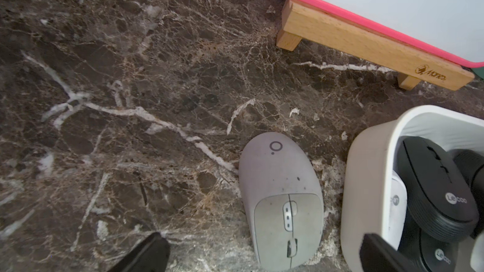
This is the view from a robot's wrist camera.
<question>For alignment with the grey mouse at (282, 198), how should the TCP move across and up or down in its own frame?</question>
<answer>0.5 inches to the right and 1.0 inches down</answer>
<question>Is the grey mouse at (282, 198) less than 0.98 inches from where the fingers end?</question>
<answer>nope</answer>
